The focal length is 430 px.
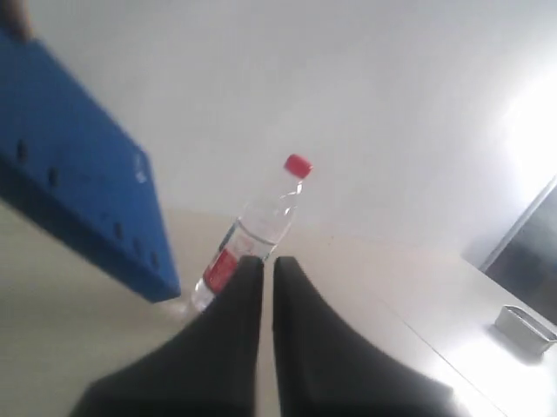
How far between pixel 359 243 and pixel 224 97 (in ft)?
2.116

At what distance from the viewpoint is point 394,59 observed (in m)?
0.832

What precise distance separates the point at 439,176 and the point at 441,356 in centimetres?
51.5

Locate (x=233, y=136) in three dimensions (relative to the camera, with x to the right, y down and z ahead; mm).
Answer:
(-72, -88, 717)

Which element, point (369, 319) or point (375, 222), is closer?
point (369, 319)

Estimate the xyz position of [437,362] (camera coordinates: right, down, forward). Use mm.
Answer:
(278, 301, 750)

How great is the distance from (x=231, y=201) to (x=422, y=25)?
49.4 cm

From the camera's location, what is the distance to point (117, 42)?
21.14 inches

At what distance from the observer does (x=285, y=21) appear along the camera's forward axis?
0.658 m

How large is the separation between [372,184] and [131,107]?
60.9cm

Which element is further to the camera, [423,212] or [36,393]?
[423,212]

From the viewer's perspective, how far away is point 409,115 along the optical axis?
0.947 meters

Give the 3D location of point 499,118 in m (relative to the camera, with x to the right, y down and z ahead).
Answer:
(0.595, -0.189, 1.152)

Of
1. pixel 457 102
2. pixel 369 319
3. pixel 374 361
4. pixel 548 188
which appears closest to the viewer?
pixel 374 361

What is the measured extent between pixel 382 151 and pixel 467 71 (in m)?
0.263

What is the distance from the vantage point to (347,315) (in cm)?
75.1

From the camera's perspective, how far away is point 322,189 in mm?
929

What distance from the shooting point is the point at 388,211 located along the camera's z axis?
1.121m

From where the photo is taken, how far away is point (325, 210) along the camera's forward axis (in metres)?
0.984

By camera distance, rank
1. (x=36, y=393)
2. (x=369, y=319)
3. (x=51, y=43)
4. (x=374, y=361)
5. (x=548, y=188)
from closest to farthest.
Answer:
(x=374, y=361) → (x=36, y=393) → (x=51, y=43) → (x=369, y=319) → (x=548, y=188)

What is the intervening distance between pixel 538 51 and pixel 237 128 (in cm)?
84.1

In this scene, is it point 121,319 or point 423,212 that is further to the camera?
point 423,212

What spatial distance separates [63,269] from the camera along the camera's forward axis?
1.760 ft
